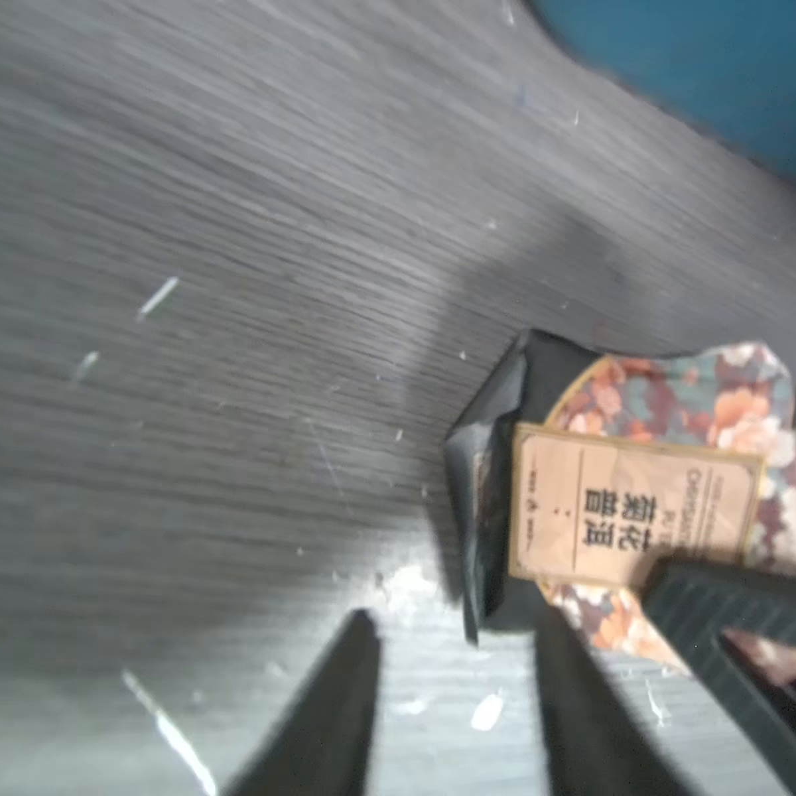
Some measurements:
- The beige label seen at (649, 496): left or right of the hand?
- right
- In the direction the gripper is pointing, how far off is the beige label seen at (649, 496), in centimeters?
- 1.3 cm
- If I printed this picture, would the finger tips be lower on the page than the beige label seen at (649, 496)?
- yes
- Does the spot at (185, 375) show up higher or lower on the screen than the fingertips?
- higher
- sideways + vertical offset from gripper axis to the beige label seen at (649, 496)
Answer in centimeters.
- 4.3 cm to the right, 2.5 cm up
